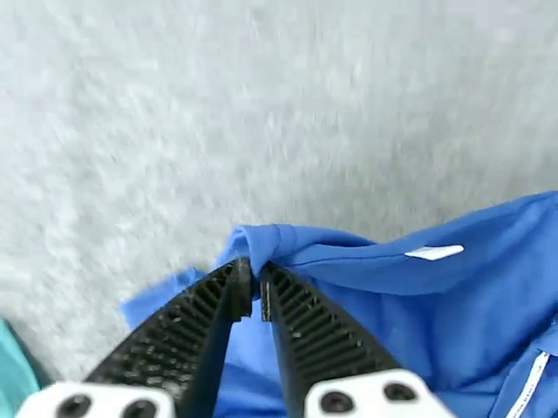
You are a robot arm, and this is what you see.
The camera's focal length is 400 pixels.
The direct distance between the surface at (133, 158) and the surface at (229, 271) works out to 21.5 cm.
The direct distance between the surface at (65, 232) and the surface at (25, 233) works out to 3.4 cm.
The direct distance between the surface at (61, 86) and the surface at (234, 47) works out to 14.6 cm.
